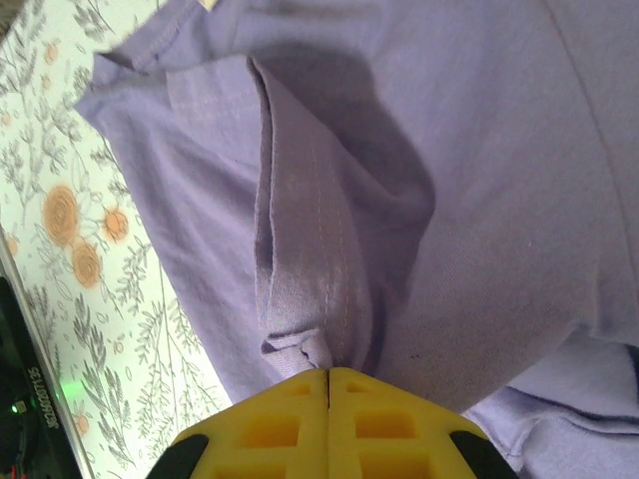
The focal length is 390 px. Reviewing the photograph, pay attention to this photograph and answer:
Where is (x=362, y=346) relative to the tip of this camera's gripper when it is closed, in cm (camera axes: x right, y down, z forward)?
(1.1, -0.2, 2.8)

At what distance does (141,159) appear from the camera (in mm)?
208

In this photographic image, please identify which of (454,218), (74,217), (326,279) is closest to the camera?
(326,279)

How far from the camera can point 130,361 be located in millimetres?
229

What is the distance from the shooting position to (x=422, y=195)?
0.15 metres

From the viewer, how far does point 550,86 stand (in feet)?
0.41

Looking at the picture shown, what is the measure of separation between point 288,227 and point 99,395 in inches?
8.11

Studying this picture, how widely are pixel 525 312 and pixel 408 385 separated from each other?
0.146ft

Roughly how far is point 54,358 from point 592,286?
0.31m

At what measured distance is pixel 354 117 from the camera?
16.1cm

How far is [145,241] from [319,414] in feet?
0.60

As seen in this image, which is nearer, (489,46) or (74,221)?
(489,46)

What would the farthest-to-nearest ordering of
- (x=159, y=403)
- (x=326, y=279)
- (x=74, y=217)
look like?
(x=74, y=217)
(x=159, y=403)
(x=326, y=279)

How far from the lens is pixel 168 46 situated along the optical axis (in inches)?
8.15

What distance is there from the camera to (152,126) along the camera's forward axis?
20.7 cm

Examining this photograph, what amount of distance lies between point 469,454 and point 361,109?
0.440 feet

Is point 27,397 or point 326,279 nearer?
point 326,279

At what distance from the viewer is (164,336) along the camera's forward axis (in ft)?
0.71

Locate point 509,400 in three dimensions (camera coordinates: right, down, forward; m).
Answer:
(0.064, 0.055, 0.132)

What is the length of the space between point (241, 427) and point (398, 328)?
3.21 inches

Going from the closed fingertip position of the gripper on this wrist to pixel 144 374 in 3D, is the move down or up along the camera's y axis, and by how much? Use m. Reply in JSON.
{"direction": "down", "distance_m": 0.043}

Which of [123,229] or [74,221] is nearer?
[123,229]

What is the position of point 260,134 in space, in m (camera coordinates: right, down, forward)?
(-0.027, -0.046, 0.170)

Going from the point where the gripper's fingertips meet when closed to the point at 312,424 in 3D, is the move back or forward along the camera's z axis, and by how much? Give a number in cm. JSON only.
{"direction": "back", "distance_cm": 2.8}

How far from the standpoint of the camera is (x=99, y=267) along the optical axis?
239 mm

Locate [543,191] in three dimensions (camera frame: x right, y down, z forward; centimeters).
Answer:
(7.2, -1.6, 12.6)

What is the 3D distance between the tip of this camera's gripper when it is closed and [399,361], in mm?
45
